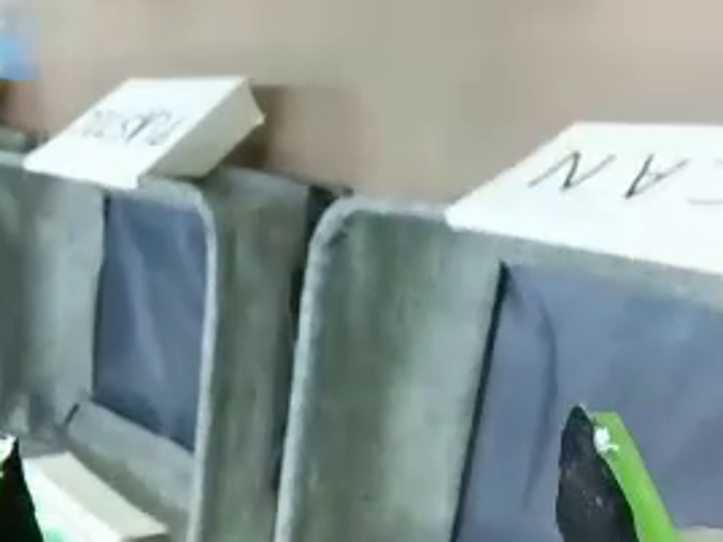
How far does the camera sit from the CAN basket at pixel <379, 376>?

Roughly 19.1 inches.

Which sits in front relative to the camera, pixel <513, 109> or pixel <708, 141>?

Pixel <708, 141>.

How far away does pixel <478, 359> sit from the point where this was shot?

Roughly 19.0 inches.

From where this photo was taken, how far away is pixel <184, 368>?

Roughly 25.6 inches.

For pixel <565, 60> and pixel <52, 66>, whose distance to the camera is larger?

Pixel <52, 66>.

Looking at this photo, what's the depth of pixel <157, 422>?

Roughly 26.6 inches.

